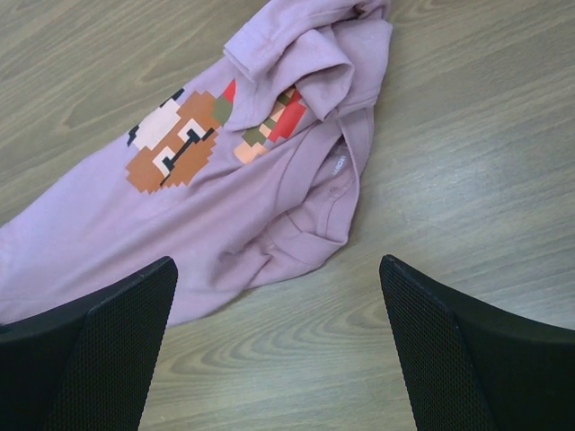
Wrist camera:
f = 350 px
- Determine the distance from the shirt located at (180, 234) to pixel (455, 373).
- 25.4 centimeters
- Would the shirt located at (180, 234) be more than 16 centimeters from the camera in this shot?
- Yes
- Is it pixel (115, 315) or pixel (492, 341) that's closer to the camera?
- Pixel (492, 341)
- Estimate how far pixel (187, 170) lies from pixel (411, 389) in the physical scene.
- 24.2 centimeters
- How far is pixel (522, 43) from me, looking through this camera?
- 25.0 centimeters
